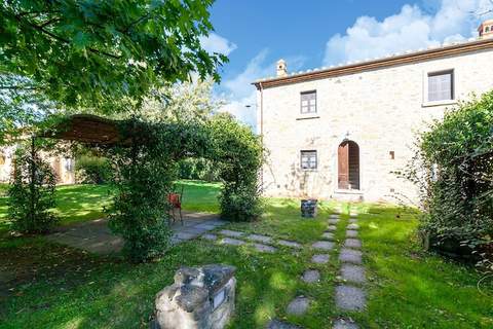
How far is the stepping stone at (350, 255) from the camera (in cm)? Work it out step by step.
Edges: (339, 254), (361, 257)
Real span ~ 39.7 cm
Span in the image = sqrt((361 - 339)**2 + (257 - 254)**2) = 22 px
Focal length ~ 260 px
Distance = focal length * real span / span in the image = 260 * 39.7 / 22 = 469.2 cm
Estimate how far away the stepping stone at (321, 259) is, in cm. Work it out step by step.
Edges: (311, 258), (329, 258)
Real span ~ 29.8 cm
Span in the image = 329 - 311 = 18 px
Distance = focal length * real span / span in the image = 260 * 29.8 / 18 = 430.4 cm
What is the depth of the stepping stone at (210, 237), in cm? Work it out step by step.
Edges: (202, 236), (217, 237)
Real span ~ 33.2 cm
Span in the image = sqrt((217 - 202)**2 + (237 - 236)**2) = 15 px
Distance = focal length * real span / span in the image = 260 * 33.2 / 15 = 575.5 cm
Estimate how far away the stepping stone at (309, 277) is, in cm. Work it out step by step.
Edges: (301, 276), (320, 276)
Real span ~ 27.4 cm
Span in the image = 320 - 301 = 19 px
Distance = focal length * real span / span in the image = 260 * 27.4 / 19 = 374.9 cm
